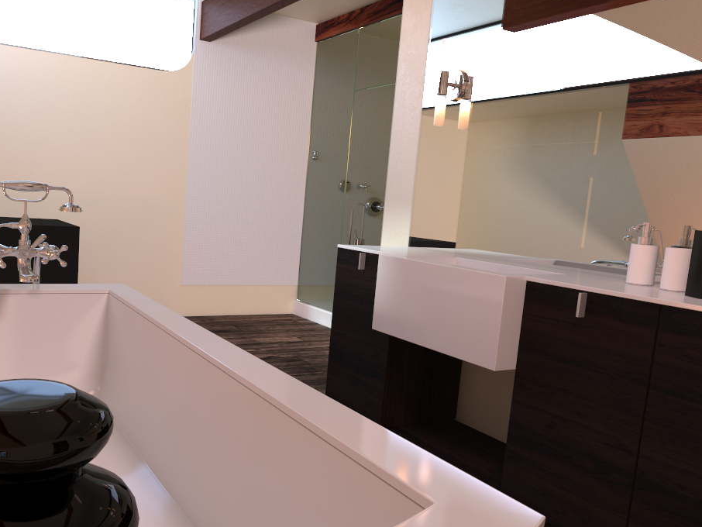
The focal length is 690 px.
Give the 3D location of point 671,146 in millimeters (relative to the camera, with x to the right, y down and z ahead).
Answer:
(903, -328, 1961)

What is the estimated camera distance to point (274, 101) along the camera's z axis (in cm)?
581

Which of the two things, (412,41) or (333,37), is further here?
(333,37)

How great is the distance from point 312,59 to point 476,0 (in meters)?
3.45

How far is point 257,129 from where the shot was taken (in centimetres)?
576

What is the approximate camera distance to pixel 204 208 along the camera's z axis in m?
5.58

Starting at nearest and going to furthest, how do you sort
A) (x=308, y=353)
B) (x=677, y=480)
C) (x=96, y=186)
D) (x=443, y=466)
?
(x=443, y=466) → (x=677, y=480) → (x=308, y=353) → (x=96, y=186)

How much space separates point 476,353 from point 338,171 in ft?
12.4

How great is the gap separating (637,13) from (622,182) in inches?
19.8

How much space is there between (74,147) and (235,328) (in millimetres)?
1776

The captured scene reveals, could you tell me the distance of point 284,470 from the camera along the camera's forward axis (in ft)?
3.94

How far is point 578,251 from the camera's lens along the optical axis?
222cm

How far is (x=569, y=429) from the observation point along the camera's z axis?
1789mm

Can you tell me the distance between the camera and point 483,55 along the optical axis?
2.64 metres

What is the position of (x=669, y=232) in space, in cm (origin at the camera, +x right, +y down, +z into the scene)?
(90, -9, 195)

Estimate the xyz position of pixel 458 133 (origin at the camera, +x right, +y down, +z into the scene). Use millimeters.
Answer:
(424, -512, 2736)

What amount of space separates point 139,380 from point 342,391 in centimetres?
95

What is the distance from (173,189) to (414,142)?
9.71 ft

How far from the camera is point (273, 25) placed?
5753mm

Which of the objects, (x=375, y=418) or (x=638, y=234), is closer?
(x=638, y=234)

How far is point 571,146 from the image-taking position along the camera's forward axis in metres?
2.26

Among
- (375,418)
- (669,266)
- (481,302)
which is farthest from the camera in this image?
(375,418)

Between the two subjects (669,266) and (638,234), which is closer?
(669,266)
